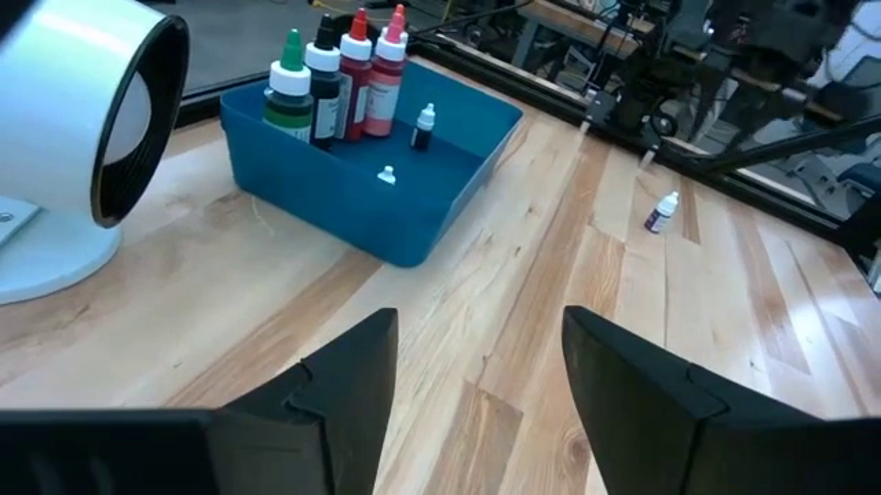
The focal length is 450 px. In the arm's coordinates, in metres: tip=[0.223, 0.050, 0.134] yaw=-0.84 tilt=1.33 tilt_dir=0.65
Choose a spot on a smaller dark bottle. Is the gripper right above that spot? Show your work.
Smaller dark bottle: pixel (424, 127)
Going straight down, the gripper lands: below the picture
Error right in the picture ≈ -0.003 m
Error up in the picture ≈ 0.384 m
Picture right, in the arm's axes = (cos(yaw), sin(yaw)) = (cos(-0.84), sin(-0.84)) = (0.667, -0.745)
Picture up, in the arm's axes = (-sin(yaw), cos(yaw)) = (0.745, 0.667)
Move = error right × picture right + error up × picture up = -0.003 × (0.667, -0.745) + 0.384 × (0.745, 0.667) = (0.284, 0.258) m
Goal = tip + move = (0.223, 0.050) + (0.284, 0.258) = (0.507, 0.308) m
Length of the move = √(0.284² + 0.258²) = 0.384 m
Lined up (within 0.02 m)? 0.384 ≥ 0.02, so no
